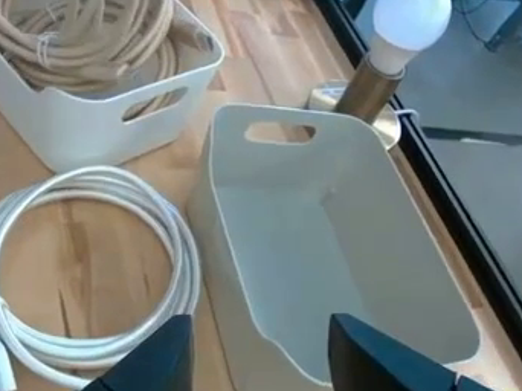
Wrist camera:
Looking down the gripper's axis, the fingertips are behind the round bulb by 318 mm.
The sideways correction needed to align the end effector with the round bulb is 130 mm to the right.
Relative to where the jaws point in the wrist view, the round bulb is 100 mm up.
